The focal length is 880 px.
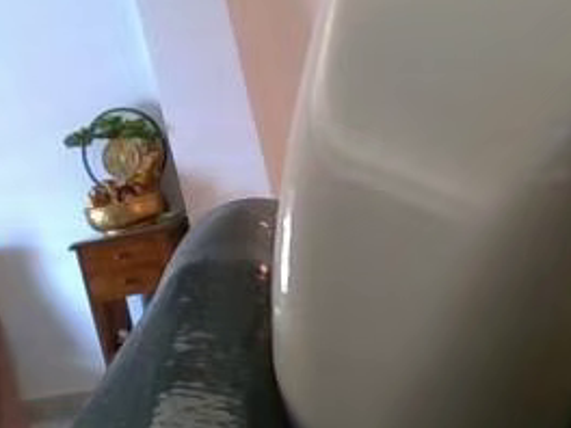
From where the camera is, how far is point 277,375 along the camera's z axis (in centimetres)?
6.2

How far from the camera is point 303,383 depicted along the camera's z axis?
60mm

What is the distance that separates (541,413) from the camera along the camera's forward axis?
0.197 feet

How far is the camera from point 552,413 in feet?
0.198
